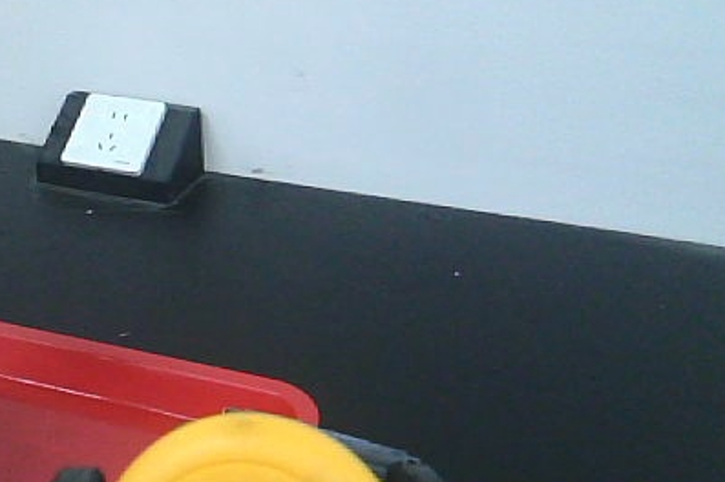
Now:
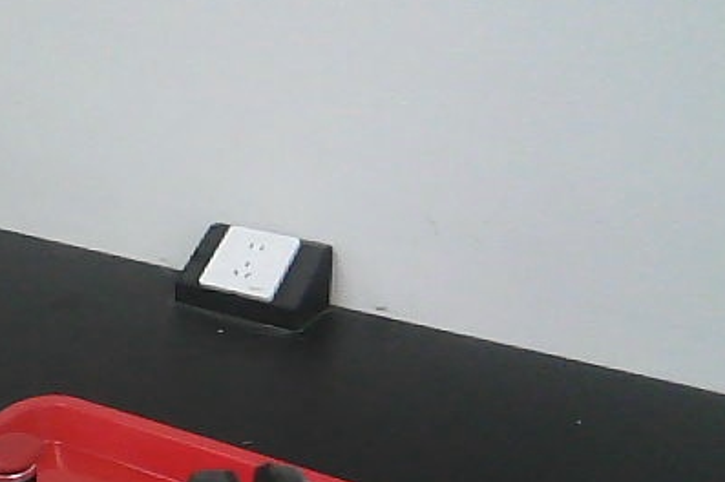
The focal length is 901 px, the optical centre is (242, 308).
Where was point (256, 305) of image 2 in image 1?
[124, 180]
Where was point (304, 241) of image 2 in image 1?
[169, 106]
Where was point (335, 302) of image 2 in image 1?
[209, 167]
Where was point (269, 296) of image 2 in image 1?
[137, 169]
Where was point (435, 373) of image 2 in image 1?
[316, 237]
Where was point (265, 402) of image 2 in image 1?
[141, 287]
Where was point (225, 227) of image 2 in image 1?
[84, 95]
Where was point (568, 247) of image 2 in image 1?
[442, 92]
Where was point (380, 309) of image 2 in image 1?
[256, 171]
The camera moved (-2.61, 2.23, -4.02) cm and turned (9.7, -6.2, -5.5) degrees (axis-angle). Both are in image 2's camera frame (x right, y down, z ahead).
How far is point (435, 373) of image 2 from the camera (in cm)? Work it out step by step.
In image 1: (316, 237)
Lens distortion: small
Corrected for the turn = (316, 237) rotated by (-9.7, 6.2, 5.5) degrees = (415, 402)
Shift in y = 402 − 373 = 29 px
Pixels from centre = 402 − 308 = 94 px
Depth = (focal length × move down − pixels from centre × move ahead) ÷ shift = (901 × 2.23 − 94 × (-4.02)) ÷ 29 = (2009.23 − (-377.88)) ÷ 29 = 2387.11 ÷ 29 = 82.3 cm
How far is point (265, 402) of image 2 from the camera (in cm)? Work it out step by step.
In image 1: (141, 287)
Lens distortion: small
Corrected for the turn = (141, 287) rotated by (-9.7, 6.2, 5.5) degrees = (234, 435)
Shift in y = 435 − 402 = 33 px
Pixels from centre = 435 − 308 = 127 px
Depth = (focal length × move down − pixels from centre × move ahead) ÷ shift = (901 × 2.23 − 127 × (-4.02)) ÷ 33 = (2009.23 − (-510.54)) ÷ 33 = 2519.77 ÷ 33 = 76.4 cm
